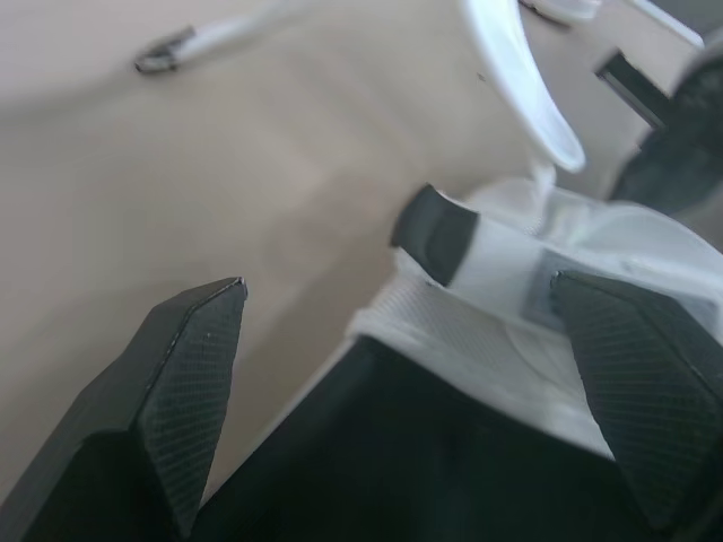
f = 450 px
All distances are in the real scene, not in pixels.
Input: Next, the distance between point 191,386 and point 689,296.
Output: approximately 124 mm
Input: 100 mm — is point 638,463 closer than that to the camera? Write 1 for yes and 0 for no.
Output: 1
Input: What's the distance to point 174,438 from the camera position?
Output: approximately 64 mm
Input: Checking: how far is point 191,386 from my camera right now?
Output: approximately 70 mm
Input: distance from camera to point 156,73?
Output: approximately 157 mm
